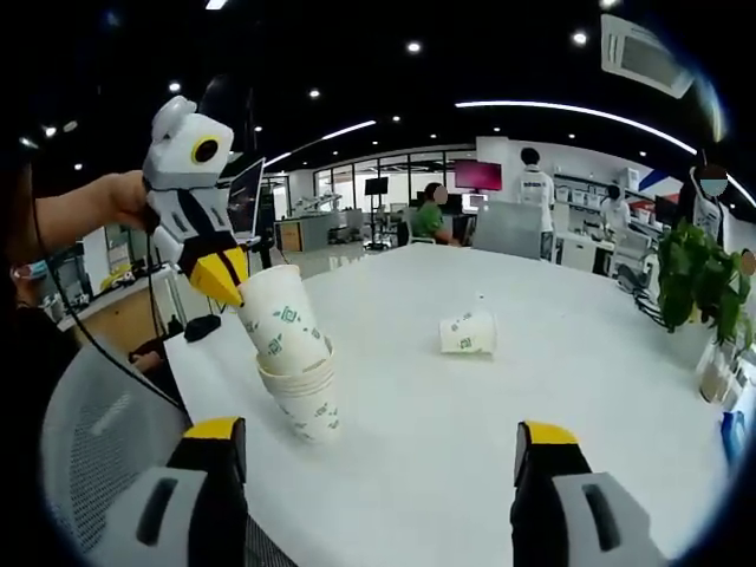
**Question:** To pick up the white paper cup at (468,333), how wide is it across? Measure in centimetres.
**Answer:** 5.7 cm

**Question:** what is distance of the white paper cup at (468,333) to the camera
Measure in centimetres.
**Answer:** 33.8 cm

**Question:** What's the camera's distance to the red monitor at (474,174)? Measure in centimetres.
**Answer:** 259.2 cm

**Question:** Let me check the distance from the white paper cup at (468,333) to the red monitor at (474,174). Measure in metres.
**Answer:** 2.964 m

